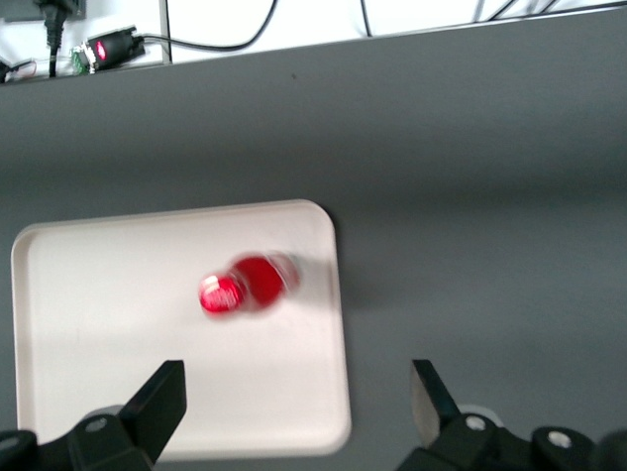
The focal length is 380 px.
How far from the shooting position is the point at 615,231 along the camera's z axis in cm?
40.0

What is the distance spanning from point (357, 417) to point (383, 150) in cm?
29.5

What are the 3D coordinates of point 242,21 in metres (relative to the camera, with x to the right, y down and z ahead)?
(-0.087, -0.260, 0.462)

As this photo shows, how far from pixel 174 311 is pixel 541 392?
0.409 m

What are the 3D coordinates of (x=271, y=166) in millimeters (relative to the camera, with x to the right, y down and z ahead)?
(-47, -79, 433)

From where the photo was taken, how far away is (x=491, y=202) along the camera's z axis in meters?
0.412

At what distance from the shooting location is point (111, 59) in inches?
18.43

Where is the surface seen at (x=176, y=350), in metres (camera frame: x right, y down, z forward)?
(-0.155, 0.131, 0.433)

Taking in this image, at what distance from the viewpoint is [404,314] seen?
413mm

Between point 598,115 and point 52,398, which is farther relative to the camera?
point 52,398

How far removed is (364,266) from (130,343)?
0.281m

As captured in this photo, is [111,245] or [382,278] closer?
[382,278]

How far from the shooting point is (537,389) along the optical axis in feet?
1.308

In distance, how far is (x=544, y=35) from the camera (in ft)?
1.365

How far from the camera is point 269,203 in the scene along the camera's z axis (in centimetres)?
43.0

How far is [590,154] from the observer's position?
1.331 feet

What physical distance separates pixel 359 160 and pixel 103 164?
0.983 ft

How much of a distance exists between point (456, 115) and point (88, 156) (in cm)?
42.8

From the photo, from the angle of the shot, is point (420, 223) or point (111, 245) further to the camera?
point (111, 245)

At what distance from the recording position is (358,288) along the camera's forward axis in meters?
0.419

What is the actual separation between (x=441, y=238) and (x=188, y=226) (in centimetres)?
28.3
